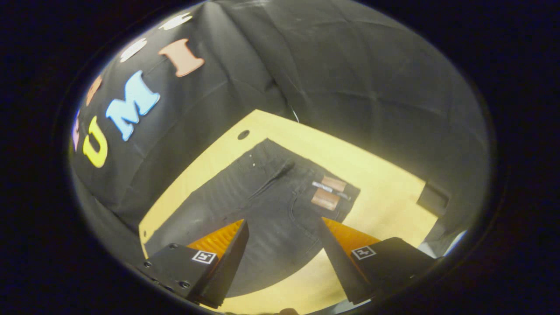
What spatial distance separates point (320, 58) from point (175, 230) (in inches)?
32.20

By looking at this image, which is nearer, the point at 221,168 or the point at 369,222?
the point at 369,222

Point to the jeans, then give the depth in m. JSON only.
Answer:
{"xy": [280, 192], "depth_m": 0.257}

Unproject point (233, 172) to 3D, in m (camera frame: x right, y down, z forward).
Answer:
(-0.135, 0.038, 0.385)

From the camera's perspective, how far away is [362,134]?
0.504m

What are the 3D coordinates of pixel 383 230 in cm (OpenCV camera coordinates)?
(16.5, 12.7, 15.0)

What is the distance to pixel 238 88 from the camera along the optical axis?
2.105ft

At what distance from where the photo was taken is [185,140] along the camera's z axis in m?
0.611

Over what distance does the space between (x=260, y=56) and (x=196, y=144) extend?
630 mm

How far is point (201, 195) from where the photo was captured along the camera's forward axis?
370 millimetres

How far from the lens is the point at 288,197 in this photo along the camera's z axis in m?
0.245

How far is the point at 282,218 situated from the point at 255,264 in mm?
114

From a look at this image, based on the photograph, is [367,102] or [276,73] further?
[276,73]

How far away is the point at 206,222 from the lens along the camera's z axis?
0.290 metres

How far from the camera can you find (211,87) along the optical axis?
565 mm

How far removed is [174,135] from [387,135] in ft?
3.160

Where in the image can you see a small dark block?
[433,199]

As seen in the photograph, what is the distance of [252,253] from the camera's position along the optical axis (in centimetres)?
19.7
